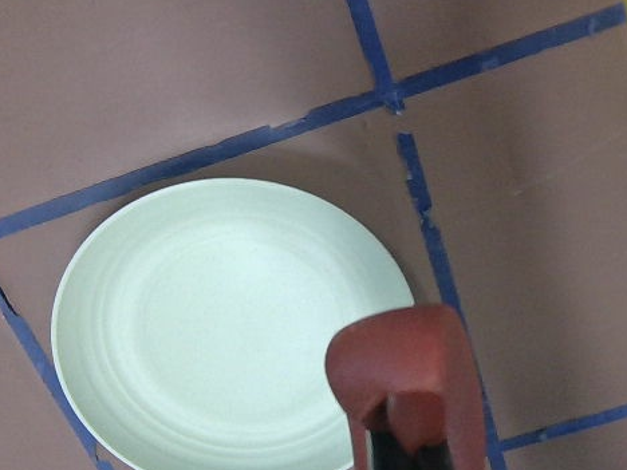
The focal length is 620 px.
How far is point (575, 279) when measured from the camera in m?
0.350

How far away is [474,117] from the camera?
0.318 metres

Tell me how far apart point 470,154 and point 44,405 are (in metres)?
0.293

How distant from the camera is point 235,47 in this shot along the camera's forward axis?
309 mm

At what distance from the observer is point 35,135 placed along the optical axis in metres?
0.328

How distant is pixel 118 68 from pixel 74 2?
35mm

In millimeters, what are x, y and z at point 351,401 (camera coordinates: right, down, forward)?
(9, 40, 150)

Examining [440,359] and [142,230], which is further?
[142,230]

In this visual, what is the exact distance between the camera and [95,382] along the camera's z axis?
1.184 feet

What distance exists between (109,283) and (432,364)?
0.245m

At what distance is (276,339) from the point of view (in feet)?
1.187

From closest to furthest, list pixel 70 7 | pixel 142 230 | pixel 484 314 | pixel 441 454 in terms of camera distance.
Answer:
pixel 441 454, pixel 70 7, pixel 142 230, pixel 484 314

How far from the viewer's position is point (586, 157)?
32.4 cm

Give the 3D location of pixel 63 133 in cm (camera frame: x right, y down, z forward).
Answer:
(-12.7, -5.2, 32.7)

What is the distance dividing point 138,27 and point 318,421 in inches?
9.44

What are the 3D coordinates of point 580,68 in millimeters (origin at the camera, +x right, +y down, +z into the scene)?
(135, -84, 308)

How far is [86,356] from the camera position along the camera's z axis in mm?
355

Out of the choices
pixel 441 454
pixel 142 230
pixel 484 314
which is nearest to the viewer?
pixel 441 454

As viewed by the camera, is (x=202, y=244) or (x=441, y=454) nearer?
(x=441, y=454)

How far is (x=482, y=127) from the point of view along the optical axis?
12.61 inches

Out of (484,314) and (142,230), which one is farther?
(484,314)

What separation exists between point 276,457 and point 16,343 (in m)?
0.166

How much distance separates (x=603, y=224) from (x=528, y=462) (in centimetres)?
16.9
